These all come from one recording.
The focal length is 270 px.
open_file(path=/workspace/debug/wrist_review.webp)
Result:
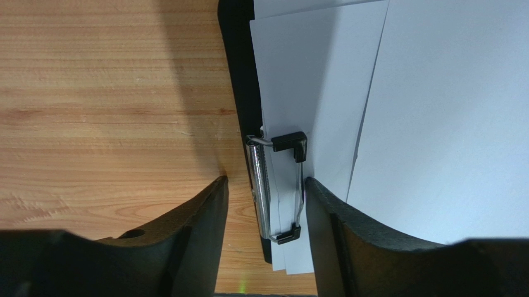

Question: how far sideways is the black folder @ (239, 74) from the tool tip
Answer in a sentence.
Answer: The sideways correction needed to align the end effector with the black folder @ (239, 74) is 1.1 cm left.

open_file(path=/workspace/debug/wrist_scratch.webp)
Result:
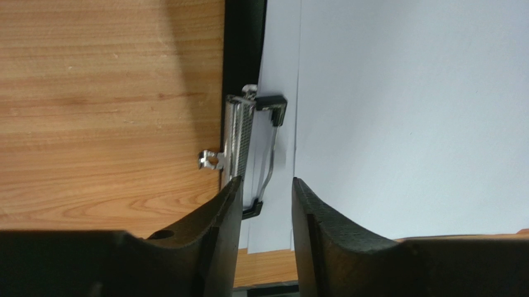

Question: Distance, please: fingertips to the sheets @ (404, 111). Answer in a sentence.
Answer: Distance from the claw tips to the sheets @ (404, 111) is estimated at 8.8 cm.

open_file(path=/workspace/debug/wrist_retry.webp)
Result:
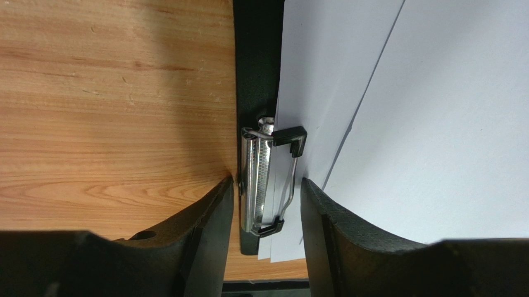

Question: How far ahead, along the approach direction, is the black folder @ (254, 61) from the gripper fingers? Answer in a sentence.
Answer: Counting only the direction the gripper points, the black folder @ (254, 61) is ahead of the jaw tips by 0.6 cm.

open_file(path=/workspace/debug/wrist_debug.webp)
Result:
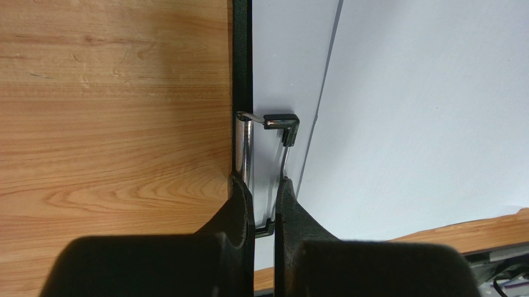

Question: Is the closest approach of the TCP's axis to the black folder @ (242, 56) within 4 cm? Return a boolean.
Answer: false

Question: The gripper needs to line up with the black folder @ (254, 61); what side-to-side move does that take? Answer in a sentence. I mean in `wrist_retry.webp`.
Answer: The left-right offset of the black folder @ (254, 61) with respect to the end effector is 0.4 cm left.

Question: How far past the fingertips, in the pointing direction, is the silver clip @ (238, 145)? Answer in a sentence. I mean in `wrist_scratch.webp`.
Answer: Along where the gripper points, the separation between its tips and the silver clip @ (238, 145) is 1.4 cm.

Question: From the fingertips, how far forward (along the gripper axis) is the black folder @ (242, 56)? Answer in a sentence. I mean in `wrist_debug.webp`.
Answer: Depth-wise, along the approach, the black folder @ (242, 56) lies in front of the fingers by 1.6 cm.

